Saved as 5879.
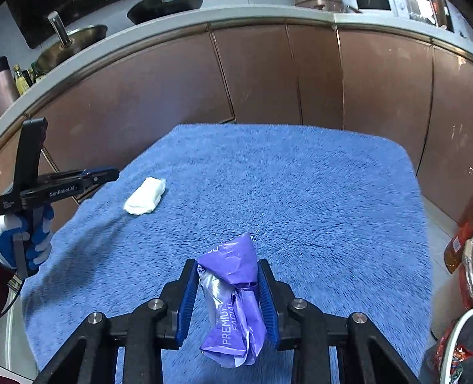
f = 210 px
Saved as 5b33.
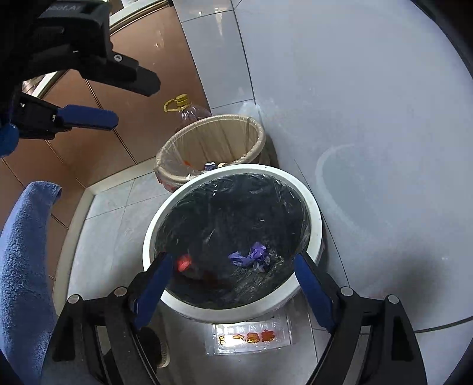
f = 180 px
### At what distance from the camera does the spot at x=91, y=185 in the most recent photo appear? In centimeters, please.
approx. 85.8 cm

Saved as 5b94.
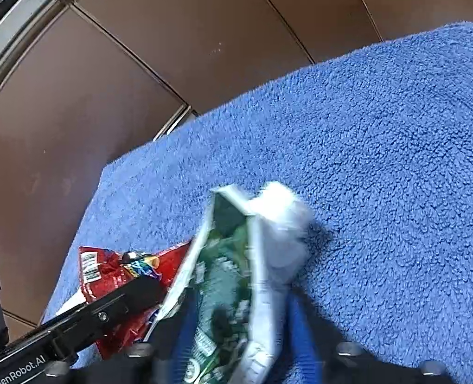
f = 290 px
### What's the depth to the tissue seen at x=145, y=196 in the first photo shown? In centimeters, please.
approx. 29.5 cm

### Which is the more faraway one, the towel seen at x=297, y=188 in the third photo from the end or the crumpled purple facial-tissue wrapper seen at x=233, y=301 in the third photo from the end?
the towel

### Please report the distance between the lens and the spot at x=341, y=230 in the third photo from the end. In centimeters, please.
approx. 19.9 cm

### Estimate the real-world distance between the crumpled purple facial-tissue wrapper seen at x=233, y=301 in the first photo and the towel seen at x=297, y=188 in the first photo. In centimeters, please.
approx. 20.1 cm

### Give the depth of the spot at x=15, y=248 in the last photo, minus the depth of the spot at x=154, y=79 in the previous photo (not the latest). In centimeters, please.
32.7 cm

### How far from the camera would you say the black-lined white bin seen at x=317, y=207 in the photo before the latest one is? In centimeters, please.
approx. 21.3 cm

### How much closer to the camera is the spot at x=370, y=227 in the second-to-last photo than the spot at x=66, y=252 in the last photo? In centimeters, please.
35.7 cm

